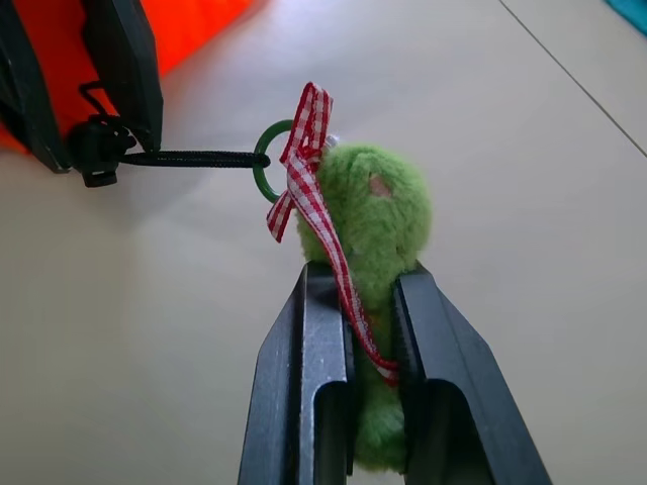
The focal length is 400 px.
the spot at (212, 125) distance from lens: 0.176m.
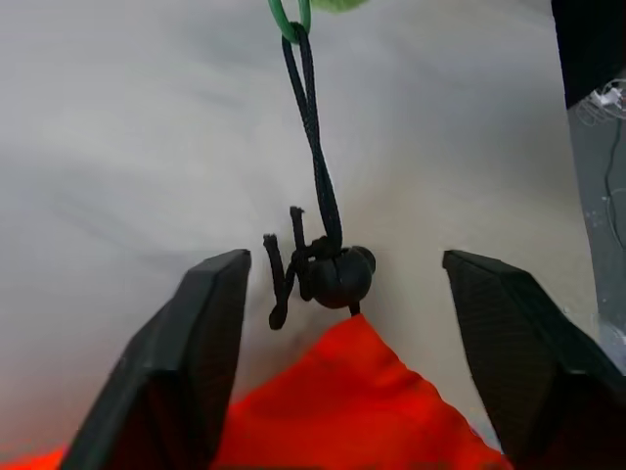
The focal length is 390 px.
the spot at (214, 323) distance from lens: 0.072m.
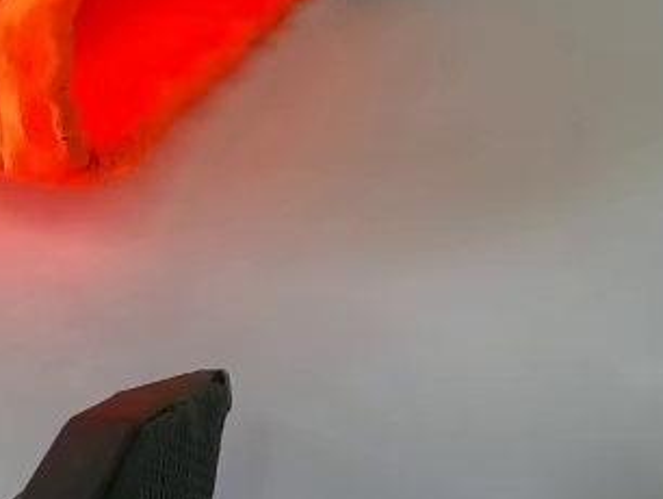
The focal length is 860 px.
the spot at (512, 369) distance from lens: 0.131m.
